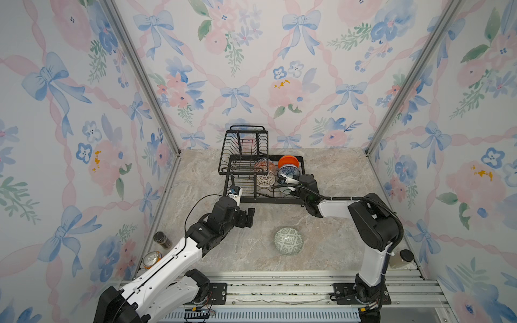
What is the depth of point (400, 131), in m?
1.007
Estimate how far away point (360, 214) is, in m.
0.530
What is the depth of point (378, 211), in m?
0.565
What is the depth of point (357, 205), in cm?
54.4
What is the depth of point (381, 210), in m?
0.543
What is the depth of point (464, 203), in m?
0.676
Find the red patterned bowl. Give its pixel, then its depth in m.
(264, 165), 0.821 m
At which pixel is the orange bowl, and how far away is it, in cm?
(286, 160), 107.3 cm
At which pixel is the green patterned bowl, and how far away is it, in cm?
(288, 241), 87.3 cm
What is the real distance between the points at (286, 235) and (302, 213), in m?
0.147
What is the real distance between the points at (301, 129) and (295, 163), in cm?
21.8
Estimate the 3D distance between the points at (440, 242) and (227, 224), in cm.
81.1
